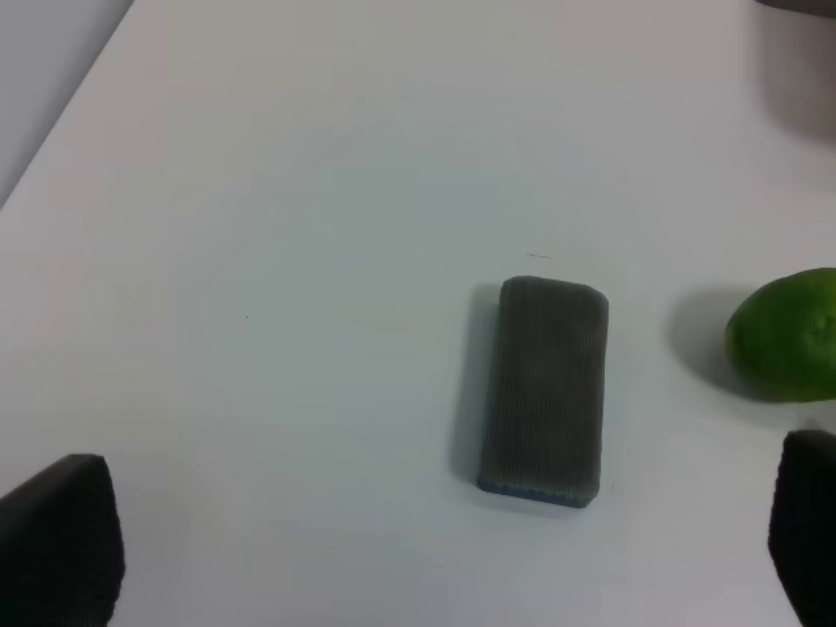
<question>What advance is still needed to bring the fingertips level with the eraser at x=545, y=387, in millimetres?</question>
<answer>189 mm</answer>
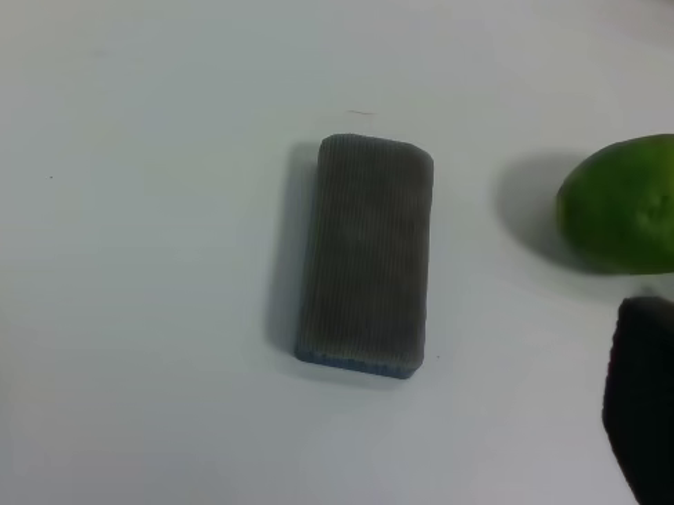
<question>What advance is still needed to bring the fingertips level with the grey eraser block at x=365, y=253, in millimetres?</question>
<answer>198 mm</answer>
